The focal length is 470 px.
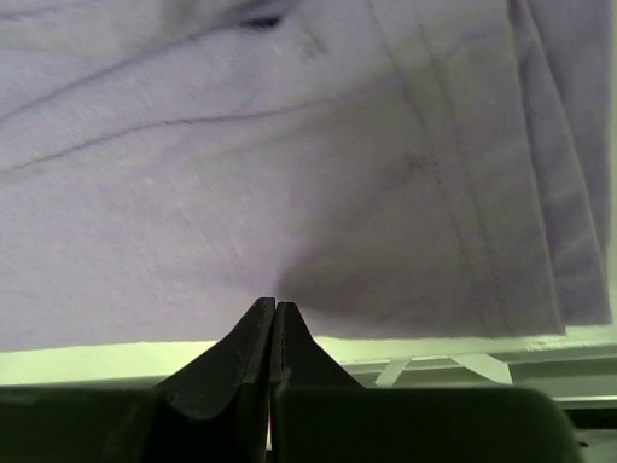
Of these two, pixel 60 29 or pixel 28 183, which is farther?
pixel 28 183

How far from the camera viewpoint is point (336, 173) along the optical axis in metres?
0.119

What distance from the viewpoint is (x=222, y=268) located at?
0.164m

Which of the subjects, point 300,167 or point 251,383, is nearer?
point 251,383

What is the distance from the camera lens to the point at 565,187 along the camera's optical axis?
109 mm

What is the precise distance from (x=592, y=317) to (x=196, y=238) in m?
0.122

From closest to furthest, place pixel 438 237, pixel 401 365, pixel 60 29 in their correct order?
pixel 60 29 < pixel 438 237 < pixel 401 365

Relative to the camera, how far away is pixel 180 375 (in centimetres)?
8.5

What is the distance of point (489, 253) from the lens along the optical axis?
12.7cm

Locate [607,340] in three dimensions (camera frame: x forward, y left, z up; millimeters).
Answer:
(155, -98, -36)

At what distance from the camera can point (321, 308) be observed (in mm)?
164

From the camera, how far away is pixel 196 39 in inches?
3.91

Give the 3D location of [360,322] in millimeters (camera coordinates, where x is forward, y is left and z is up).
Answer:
(164, -18, -32)

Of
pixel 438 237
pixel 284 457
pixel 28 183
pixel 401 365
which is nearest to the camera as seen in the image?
pixel 284 457

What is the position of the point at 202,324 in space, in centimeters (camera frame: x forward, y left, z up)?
(20.0, 4.6, -4.0)

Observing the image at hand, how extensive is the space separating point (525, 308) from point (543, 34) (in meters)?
0.079

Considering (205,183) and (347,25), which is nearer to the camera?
(347,25)

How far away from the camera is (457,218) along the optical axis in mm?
121

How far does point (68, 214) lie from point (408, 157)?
0.117m

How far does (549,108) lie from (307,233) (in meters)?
0.069

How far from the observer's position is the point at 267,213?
137 mm

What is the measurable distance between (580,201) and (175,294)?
14.2cm

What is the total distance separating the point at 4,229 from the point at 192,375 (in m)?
0.132
